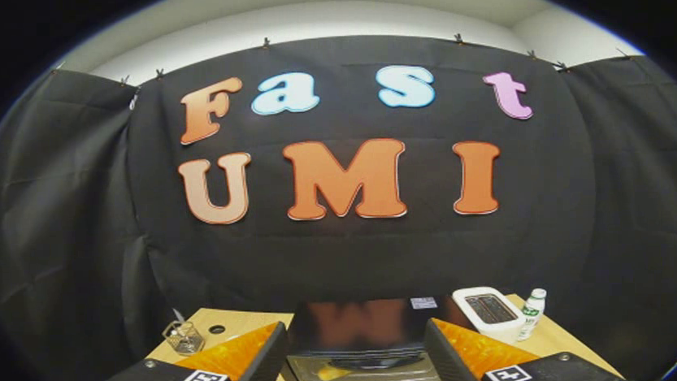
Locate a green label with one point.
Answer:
(531, 312)

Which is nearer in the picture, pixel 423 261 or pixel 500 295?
pixel 500 295

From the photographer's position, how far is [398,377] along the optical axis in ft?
1.30

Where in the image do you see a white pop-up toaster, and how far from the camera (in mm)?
[488,312], 510 mm

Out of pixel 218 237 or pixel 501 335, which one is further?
pixel 218 237

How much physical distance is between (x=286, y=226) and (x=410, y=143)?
0.52 meters

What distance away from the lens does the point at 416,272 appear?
2.739 feet

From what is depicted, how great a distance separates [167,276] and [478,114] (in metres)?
1.41

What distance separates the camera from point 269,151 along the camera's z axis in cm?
87.3

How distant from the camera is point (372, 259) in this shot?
2.788 ft

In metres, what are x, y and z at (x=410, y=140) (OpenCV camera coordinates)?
(0.227, -0.192, 0.823)

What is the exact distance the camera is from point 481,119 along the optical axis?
2.610 feet

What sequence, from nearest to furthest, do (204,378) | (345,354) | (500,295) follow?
(204,378) < (345,354) < (500,295)

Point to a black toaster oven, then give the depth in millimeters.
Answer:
[361,338], 407 millimeters

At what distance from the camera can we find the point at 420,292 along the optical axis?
834mm

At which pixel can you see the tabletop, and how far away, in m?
[217,331], 0.663 m

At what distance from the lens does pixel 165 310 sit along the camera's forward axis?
0.87 m

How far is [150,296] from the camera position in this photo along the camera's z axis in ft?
2.69

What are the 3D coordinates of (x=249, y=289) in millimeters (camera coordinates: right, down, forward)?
(-349, 418, 906)

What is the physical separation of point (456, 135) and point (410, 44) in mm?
433

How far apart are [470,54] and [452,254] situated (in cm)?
86.9
